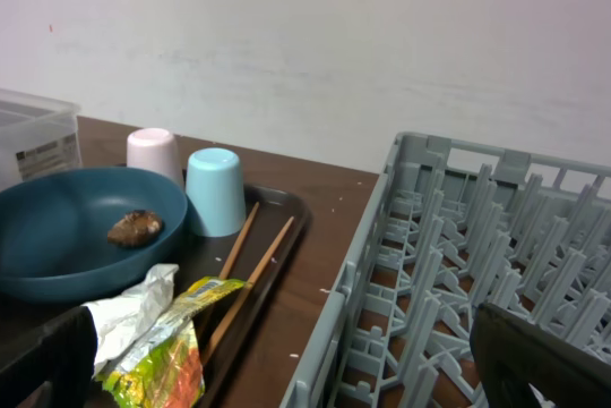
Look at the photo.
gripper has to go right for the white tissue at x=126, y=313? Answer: no
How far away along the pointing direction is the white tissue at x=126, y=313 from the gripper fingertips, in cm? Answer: Roughly 13.6 cm ahead of the tips.
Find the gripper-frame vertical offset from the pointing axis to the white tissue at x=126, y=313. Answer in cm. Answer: It's 11.3 cm down.
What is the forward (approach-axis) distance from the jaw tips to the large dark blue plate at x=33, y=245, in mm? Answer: About 249 mm along the axis.
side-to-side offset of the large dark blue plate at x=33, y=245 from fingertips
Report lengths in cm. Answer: Just about 26.1 cm to the left.
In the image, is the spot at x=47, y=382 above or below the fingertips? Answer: In the image, the spot at x=47, y=382 is below the fingertips.
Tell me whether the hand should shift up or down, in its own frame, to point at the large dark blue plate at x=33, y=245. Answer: It's down.
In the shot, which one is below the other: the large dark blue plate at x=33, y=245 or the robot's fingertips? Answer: The robot's fingertips appear below the large dark blue plate at x=33, y=245 in the shot.
